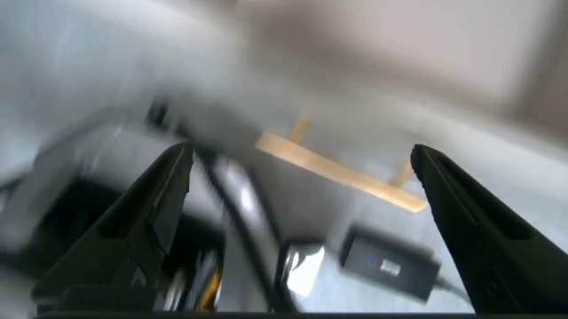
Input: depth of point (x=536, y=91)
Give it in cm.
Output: 28.9
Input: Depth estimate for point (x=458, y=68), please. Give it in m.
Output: 0.299
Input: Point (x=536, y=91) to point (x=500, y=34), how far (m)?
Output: 0.069
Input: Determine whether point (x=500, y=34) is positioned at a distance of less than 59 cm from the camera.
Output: Yes
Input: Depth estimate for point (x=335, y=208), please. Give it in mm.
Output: 728
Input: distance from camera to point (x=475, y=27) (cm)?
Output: 29.7
